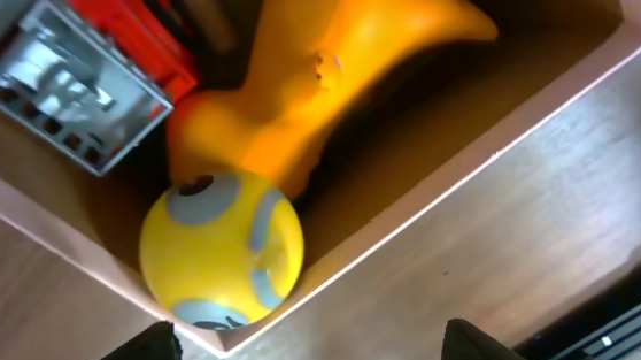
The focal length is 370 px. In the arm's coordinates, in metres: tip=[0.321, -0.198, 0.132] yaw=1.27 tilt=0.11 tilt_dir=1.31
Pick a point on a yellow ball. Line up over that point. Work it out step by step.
Yellow ball: pixel (221, 247)
Where the gripper would land: (298, 256)
Gap right in the image: about -0.025 m
Gap up in the image: about 0.010 m
Image right, in the arm's axes = (cos(yaw), sin(yaw)) = (cos(1.27), sin(1.27)) = (0.296, 0.955)
Image up, in the arm's axes = (-sin(yaw), cos(yaw)) = (-0.955, 0.296)
Move = gap right * image right + gap up * image up = -0.025 * (0.296, 0.955) + 0.010 * (-0.955, 0.296) = (-0.017, -0.021) m
New position = tip + move = (0.321, -0.198) + (-0.017, -0.021) = (0.304, -0.219) m
Length of the move = sqrt((-0.017)^2 + (-0.021)^2) = 0.027 m
Lined up already (within 0.02 m)? 0.027 >= 0.02, so no
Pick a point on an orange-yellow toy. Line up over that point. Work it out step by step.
Orange-yellow toy: pixel (313, 92)
Where the gripper would land: (298, 256)
Gap right in the image: about 0.007 m
Gap up in the image: about 0.050 m
Image right, in the arm's axes = (cos(yaw), sin(yaw)) = (cos(1.27), sin(1.27)) = (0.296, 0.955)
Image up, in the arm's axes = (-sin(yaw), cos(yaw)) = (-0.955, 0.296)
Move = gap right * image right + gap up * image up = 0.007 * (0.296, 0.955) + 0.050 * (-0.955, 0.296) = (-0.046, 0.021) m
New position = tip + move = (0.321, -0.198) + (-0.046, 0.021) = (0.275, -0.177) m
Length of the move = sqrt((-0.046)^2 + 0.021^2) = 0.051 m
Lined up already (within 0.02 m)? 0.051 >= 0.02, so no
